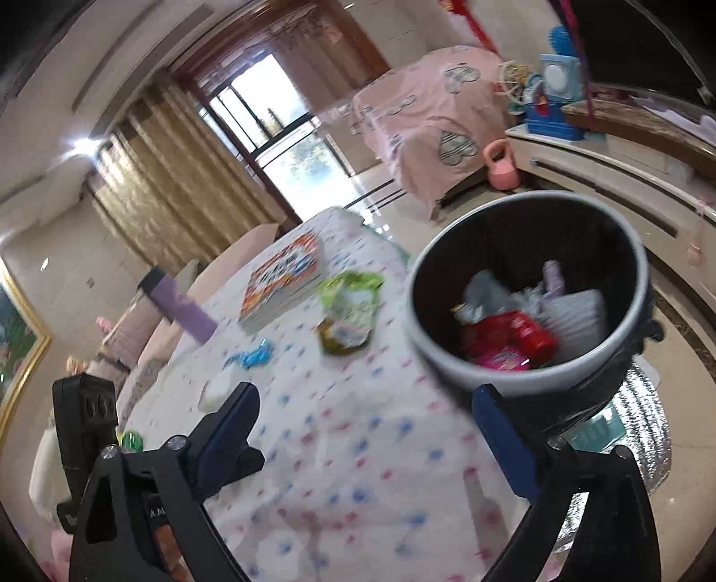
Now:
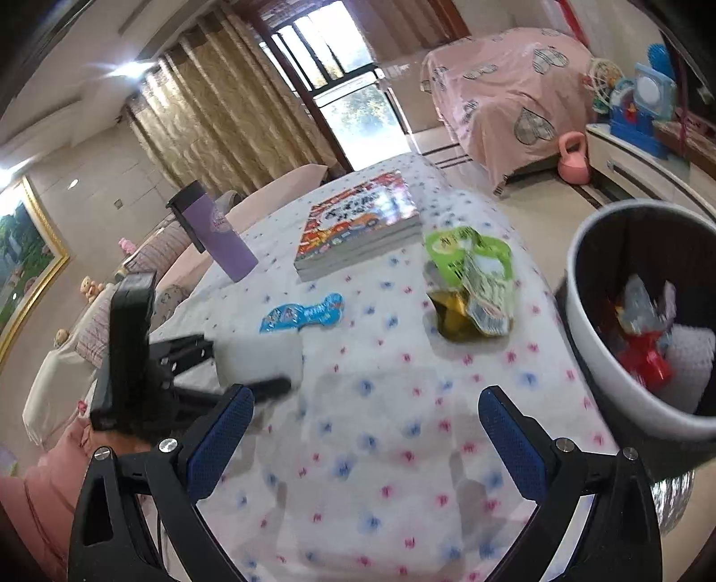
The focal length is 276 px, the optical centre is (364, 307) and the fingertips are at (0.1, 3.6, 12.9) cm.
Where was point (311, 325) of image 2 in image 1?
[254, 365]
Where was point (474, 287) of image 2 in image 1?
[339, 317]
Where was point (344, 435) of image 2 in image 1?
[272, 433]
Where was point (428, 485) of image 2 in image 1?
[320, 454]
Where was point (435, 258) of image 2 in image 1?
[323, 300]
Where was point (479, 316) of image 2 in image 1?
[341, 337]
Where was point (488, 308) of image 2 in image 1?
[351, 329]
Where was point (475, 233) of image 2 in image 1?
[350, 275]
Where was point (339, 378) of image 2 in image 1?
[270, 398]
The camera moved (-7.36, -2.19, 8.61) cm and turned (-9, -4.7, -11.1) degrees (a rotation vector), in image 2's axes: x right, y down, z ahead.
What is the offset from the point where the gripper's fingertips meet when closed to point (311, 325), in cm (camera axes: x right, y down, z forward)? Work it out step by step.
Match in image 1: (254, 365)
Lens distortion: too large to triangulate
Estimated depth ≈ 27.4 cm
Right of the camera = (x − centre x) × depth / focal length = (311 − 364) × 27.4 / 276 = -5.3 cm
Down from the camera = (y − centre y) × depth / focal length = (325 − 307) × 27.4 / 276 = 1.8 cm
Offset = (right, down, depth) − fingertips = (-5.3, 1.8, 27.4) − (0.1, 3.6, 12.9) = (-5.4, -1.8, 14.5) cm
Between the fingers? no
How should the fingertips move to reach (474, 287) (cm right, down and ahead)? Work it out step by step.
Match in image 1: (339, 317)
Lens distortion: small
Without the rotation = (339, 317) rotated by (9, 4.7, 11.1) degrees = (364, 271)
Disparity in x = 364 − 474 = -110 px
Pixels from centre = 364 − 364 = 0 px
Depth = (focal length × move right − pixels from centre × move ahead) / disparity = (276 × (-7.36) − 0 × 8.61) / (-110) = (-2031.36 − 0) / (-110) = -2031.36 / (-110) = 18.5 cm
Right of the camera ≈ 7.9 cm
Down from the camera ≈ -1.4 cm
Offset = (right, down, depth) − fingertips = (7.9, -1.4, 18.5) − (0.1, 3.6, 12.9) = (7.8, -5.0, 5.6) cm
Between the fingers? no
